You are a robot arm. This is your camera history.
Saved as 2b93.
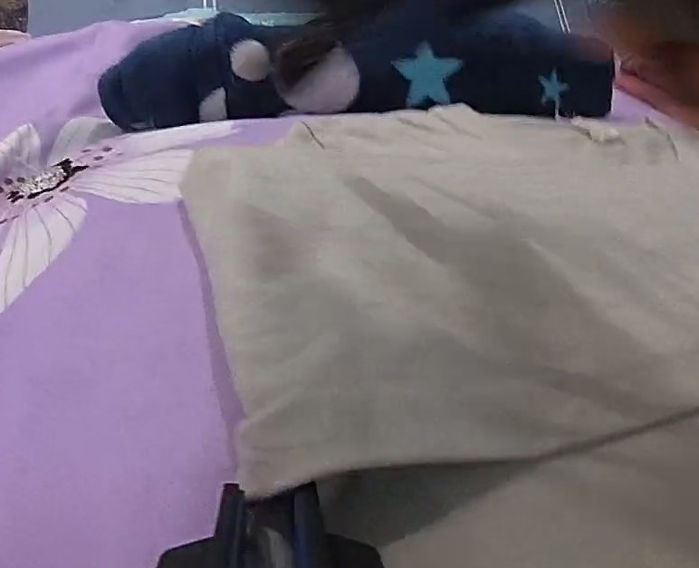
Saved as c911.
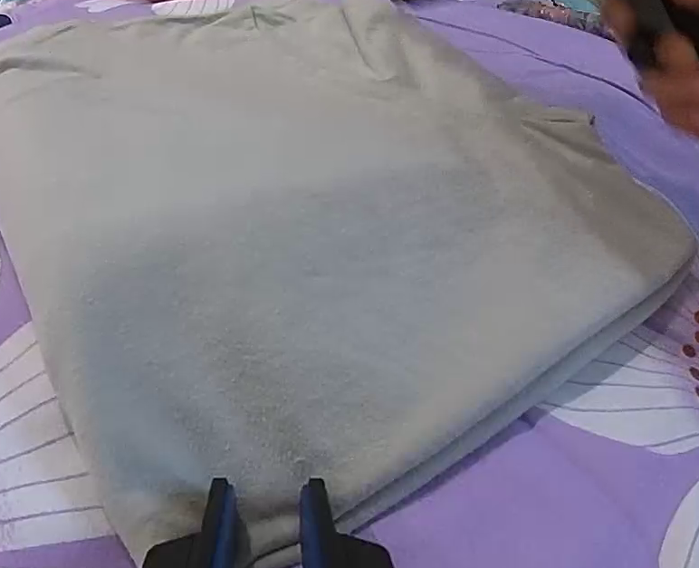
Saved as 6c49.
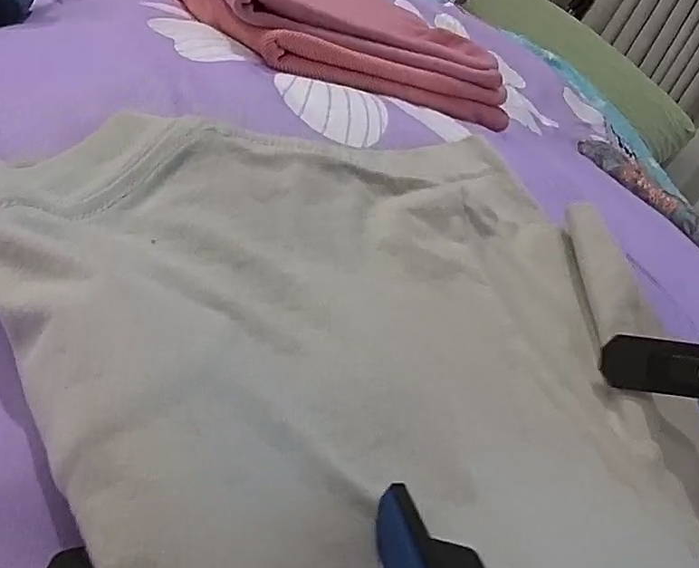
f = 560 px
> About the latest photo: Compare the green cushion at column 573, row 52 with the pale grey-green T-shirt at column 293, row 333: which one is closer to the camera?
The pale grey-green T-shirt
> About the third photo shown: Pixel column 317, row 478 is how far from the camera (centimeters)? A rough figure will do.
11 centimeters
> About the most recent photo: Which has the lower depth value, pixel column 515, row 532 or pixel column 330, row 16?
Pixel column 515, row 532
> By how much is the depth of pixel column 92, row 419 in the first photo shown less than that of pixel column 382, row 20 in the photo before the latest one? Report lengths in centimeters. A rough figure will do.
14 centimeters
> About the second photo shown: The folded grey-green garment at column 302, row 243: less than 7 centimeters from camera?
No
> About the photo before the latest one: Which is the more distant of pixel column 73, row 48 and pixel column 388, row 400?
Pixel column 73, row 48
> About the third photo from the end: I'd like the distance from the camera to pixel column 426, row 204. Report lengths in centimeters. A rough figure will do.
22 centimeters
